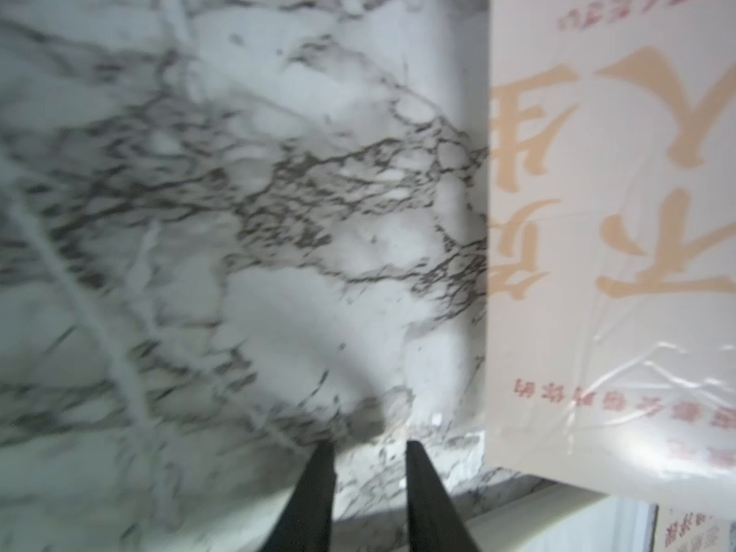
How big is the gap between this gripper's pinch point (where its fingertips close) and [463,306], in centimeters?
5.6

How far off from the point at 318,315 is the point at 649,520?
0.228m

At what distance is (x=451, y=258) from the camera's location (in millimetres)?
105

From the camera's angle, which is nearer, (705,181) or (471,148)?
(705,181)

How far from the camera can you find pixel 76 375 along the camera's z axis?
7.0cm

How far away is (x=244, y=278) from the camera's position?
0.265ft

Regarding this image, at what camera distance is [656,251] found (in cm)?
6.9

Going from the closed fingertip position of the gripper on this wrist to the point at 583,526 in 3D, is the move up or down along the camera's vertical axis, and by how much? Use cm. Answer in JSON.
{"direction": "down", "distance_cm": 4.9}

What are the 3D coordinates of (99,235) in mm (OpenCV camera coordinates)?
(-60, -8, 69)

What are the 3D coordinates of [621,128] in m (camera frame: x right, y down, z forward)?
(0.055, -0.030, 0.068)

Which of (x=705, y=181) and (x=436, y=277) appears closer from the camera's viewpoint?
(x=705, y=181)

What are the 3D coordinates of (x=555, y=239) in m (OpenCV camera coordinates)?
(0.047, -0.008, 0.078)

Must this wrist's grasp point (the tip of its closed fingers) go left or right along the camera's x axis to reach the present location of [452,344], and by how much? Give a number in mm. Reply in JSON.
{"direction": "right", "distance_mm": 31}

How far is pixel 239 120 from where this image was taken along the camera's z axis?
0.251 ft

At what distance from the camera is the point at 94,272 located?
6.9 centimetres

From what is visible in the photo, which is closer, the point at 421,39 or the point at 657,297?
the point at 657,297

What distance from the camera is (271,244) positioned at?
0.271ft

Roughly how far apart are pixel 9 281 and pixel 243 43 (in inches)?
2.79

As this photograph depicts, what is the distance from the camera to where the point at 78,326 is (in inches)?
2.71

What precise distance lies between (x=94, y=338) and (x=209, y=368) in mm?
26

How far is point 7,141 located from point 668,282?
0.142 m

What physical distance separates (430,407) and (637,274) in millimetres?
70

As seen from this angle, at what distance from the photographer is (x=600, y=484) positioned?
8.5cm

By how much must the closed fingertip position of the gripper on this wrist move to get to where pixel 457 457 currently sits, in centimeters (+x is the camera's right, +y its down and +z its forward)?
(3.5, 1.2, 2.1)

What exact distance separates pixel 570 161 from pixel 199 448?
0.378 feet
